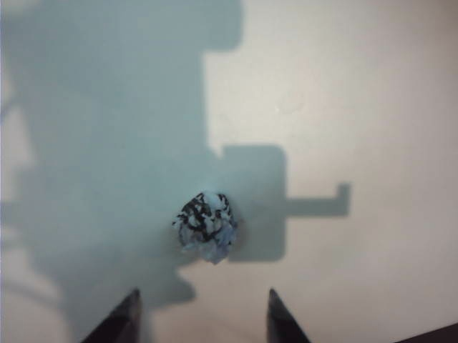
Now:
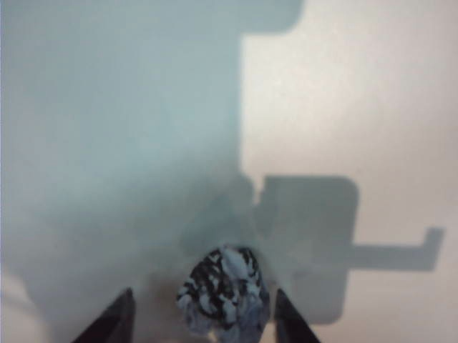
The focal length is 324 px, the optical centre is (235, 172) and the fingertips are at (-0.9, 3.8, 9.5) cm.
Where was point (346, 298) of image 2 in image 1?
[287, 239]
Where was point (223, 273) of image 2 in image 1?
[204, 203]
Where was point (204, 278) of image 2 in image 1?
[191, 207]
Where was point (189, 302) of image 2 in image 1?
[181, 223]
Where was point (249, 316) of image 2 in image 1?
[223, 237]
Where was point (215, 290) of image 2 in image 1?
[198, 212]
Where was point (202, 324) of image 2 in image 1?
[189, 239]
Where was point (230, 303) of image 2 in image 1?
[209, 219]
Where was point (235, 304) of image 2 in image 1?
[212, 220]
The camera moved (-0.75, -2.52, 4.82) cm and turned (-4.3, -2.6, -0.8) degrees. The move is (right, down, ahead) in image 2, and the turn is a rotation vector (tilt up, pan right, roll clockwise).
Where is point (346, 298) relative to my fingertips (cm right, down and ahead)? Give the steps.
In image 1: (287, 239)
Lens distortion: small
Corrected for the turn = (287, 239) rotated by (4.3, 2.6, 0.8) degrees = (301, 215)
Parallax in y = 215 - 298 = -83 px
Pixels from centre = 215 - 172 = 43 px
Depth = (focal length * move down - pixels from centre * move ahead) / parallax = (324 * (-2.52) - 43 * 4.82) / (-83) = (-816.48 - 207.26) / (-83) = -1023.74 / (-83) = 12.3 cm
Right of the camera = (x - centre x) * depth / focal length = (346 - 235) * 12.3 / 324 = 4.2 cm
Down from the camera = (y - centre y) * depth / focal length = (298 - 172) * 12.3 / 324 = 4.8 cm
From the fingertips = (right, down, depth) - fingertips = (4.2, 4.8, 12.3) - (-0.9, 3.8, 9.5) = (5.1, 1.0, 2.8) cm
Between the fingers? no
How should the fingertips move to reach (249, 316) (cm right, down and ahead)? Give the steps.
In image 1: (223, 237)
Lens distortion: small
Corrected for the turn = (223, 237) rotated by (4.3, 2.6, 0.8) degrees = (237, 212)
Parallax in y = 212 - 316 = -104 px
Pixels from centre = 212 - 172 = 40 px
Depth = (focal length * move down - pixels from centre * move ahead) / parallax = (324 * (-2.52) - 40 * 4.82) / (-104) = (-816.48 - 192.8) / (-104) = -1009.28 / (-104) = 9.7 cm
Right of the camera = (x - centre x) * depth / focal length = (249 - 235) * 9.7 / 324 = 0.4 cm
Down from the camera = (y - centre y) * depth / focal length = (316 - 172) * 9.7 / 324 = 4.3 cm
From the fingertips = (right, down, depth) - fingertips = (0.4, 4.3, 9.7) - (-0.9, 3.8, 9.5) = (1.3, 0.5, 0.2) cm
Between the fingers? yes
